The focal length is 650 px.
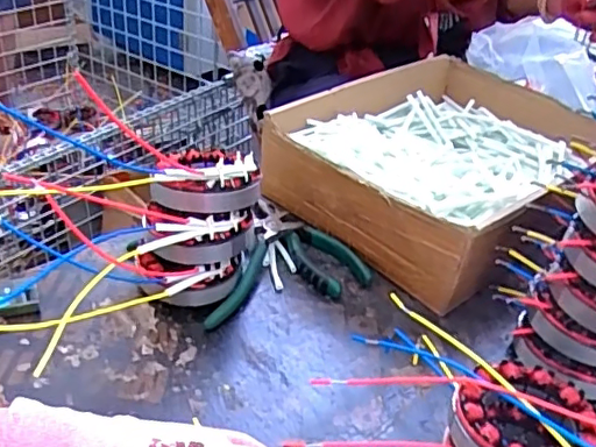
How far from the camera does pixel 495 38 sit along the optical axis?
2.511 ft

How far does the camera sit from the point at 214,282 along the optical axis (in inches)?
19.97

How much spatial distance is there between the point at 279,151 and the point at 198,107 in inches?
32.13

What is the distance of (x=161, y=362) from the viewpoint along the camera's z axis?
1.543 ft

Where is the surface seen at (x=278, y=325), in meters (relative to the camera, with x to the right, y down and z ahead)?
(-0.015, 0.081, 0.514)

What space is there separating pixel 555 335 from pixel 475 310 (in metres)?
0.085

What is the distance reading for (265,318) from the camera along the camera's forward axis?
51.9 centimetres

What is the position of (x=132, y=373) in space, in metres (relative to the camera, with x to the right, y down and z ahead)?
(-0.119, 0.107, 0.461)

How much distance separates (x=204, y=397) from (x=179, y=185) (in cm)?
15.3

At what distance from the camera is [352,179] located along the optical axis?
549mm

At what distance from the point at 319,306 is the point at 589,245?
8.31 inches

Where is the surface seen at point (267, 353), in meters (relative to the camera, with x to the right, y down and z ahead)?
(-0.023, 0.098, 0.490)

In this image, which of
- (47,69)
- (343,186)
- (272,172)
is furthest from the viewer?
(47,69)

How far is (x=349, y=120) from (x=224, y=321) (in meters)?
0.264

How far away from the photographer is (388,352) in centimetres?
49.3

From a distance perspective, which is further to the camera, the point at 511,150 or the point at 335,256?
the point at 511,150

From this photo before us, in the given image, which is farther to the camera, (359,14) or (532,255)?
(359,14)

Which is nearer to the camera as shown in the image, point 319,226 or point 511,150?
point 319,226

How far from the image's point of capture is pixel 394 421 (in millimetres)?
454

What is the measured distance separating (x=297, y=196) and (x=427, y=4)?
414 millimetres

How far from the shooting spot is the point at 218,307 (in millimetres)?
510

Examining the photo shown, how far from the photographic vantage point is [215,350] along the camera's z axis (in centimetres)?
49.0

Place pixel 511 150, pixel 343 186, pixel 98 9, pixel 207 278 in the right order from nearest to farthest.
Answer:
pixel 207 278 < pixel 343 186 < pixel 511 150 < pixel 98 9
